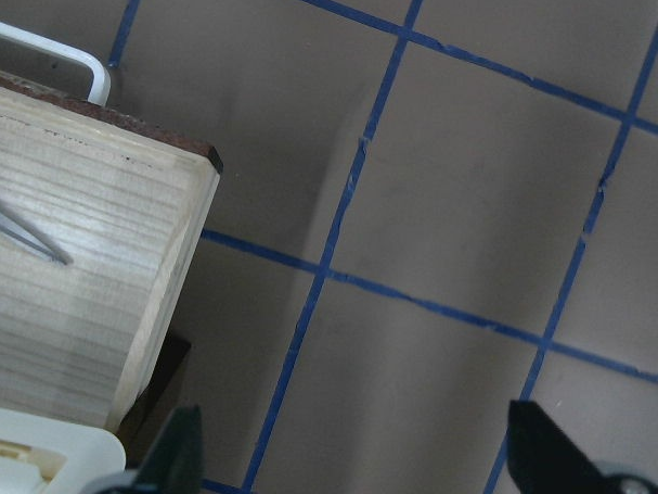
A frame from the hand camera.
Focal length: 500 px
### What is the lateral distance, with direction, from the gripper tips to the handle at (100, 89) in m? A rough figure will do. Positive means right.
-0.15

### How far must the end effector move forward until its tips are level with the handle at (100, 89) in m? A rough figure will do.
0.18

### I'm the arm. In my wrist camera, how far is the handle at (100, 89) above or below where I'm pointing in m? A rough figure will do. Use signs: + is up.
+0.14

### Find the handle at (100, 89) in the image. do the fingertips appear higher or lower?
lower

